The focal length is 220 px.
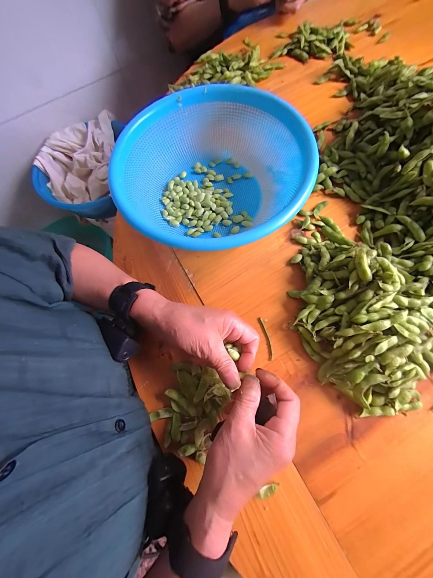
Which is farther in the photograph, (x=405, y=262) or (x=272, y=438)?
(x=405, y=262)

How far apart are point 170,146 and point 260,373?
0.397m

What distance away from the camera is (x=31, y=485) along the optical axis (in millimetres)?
157

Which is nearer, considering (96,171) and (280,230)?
(280,230)

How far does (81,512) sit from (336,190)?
0.506 m

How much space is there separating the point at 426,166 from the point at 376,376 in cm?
30.9

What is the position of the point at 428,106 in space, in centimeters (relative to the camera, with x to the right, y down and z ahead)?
(30.1, -25.8, 31.1)

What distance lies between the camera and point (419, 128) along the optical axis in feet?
1.058

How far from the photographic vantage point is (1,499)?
141mm

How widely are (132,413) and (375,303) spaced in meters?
0.317

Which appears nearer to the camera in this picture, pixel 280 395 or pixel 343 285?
pixel 280 395

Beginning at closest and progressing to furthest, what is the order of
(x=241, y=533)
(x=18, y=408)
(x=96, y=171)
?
(x=18, y=408)
(x=241, y=533)
(x=96, y=171)

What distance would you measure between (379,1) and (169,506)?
3.647 feet

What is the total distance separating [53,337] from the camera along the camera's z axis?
8.79 inches

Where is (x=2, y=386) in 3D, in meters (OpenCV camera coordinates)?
(-0.162, 0.073, 0.166)

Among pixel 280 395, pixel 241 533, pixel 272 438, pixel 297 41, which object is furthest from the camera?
pixel 297 41

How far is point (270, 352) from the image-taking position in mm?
307

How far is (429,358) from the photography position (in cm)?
28.4

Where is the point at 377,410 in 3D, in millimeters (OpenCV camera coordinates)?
(199, 150, 272)

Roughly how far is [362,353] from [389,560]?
21.5 centimetres

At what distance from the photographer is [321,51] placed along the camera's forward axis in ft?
1.622

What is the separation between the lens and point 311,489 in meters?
0.257

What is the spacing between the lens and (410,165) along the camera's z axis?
32.0 cm
